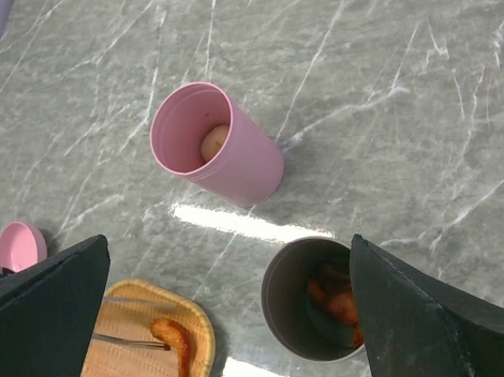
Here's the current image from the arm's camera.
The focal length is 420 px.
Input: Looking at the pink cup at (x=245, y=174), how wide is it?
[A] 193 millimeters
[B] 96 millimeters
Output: [B]
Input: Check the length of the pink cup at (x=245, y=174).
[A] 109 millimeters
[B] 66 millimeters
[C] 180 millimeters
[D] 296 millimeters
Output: [C]
